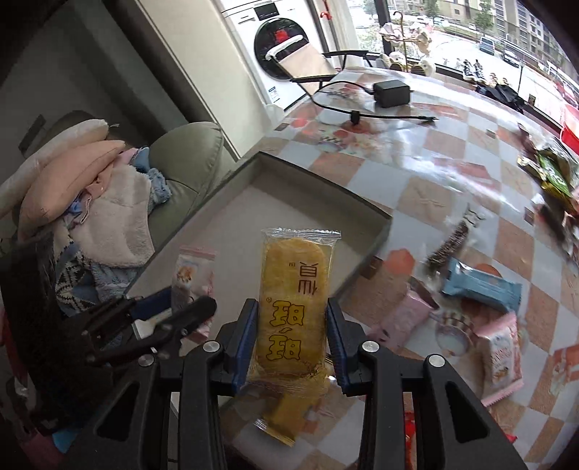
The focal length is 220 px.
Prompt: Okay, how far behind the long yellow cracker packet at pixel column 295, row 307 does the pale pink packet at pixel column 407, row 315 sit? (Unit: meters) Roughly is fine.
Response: I'd say 0.06 m.

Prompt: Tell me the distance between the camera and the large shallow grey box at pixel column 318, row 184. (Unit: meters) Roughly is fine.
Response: Estimated at 0.24 m.

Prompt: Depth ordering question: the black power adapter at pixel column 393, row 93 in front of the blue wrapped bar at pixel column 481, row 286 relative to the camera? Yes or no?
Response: No

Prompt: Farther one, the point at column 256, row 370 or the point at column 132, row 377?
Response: The point at column 256, row 370, it's more distant.

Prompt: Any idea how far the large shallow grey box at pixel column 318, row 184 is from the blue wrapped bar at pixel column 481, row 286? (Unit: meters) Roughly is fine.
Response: It's about 0.20 m.

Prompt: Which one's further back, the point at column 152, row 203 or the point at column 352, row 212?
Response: The point at column 152, row 203, it's more distant.

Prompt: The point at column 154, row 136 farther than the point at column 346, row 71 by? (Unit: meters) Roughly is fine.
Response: Approximately 0.42 m.

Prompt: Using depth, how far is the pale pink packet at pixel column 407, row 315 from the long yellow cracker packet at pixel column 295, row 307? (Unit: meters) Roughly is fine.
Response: Around 0.12 m.

